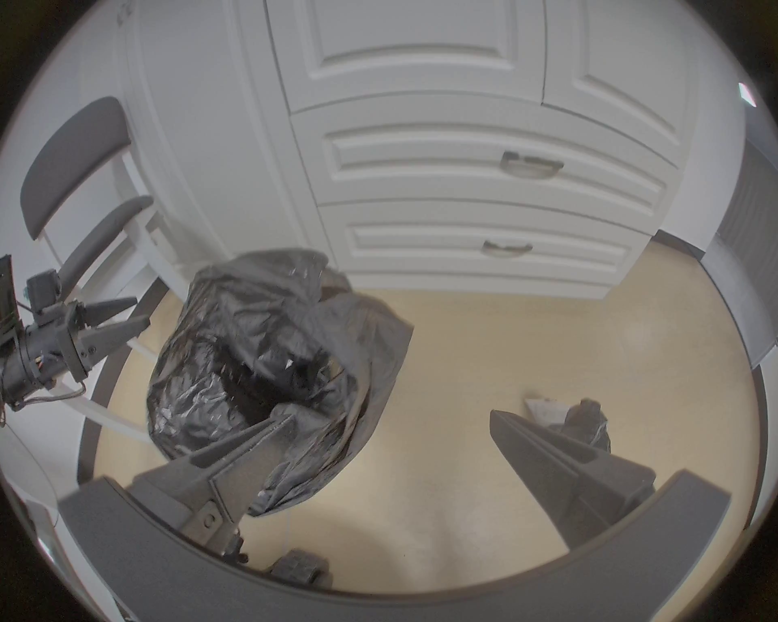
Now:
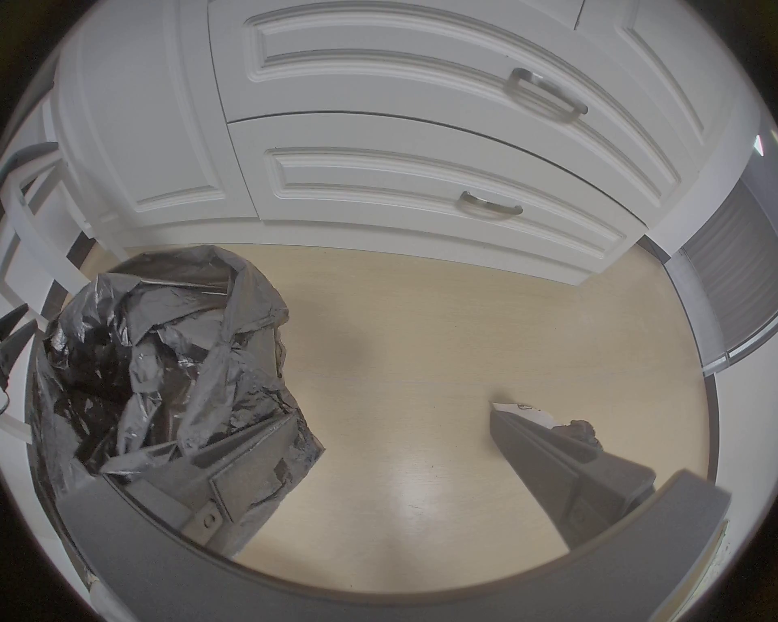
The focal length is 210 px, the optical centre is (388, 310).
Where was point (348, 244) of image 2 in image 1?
[405, 285]
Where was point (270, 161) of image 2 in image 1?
[349, 231]
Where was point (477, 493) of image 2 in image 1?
[513, 474]
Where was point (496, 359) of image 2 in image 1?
[526, 366]
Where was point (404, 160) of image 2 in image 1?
[440, 226]
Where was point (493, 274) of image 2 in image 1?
[521, 298]
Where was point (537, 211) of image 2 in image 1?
[545, 245]
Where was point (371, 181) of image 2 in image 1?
[419, 241]
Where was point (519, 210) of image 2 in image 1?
[530, 247]
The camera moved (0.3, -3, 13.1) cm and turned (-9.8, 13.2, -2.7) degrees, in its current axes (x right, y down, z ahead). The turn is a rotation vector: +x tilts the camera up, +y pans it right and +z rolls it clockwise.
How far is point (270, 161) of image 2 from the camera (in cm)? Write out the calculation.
In image 1: (349, 231)
Lens distortion: too large to triangulate
Depth ~ 24.3 cm
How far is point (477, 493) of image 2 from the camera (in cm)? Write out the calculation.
In image 1: (513, 474)
Lens distortion: too large to triangulate
Depth ~ 24.3 cm
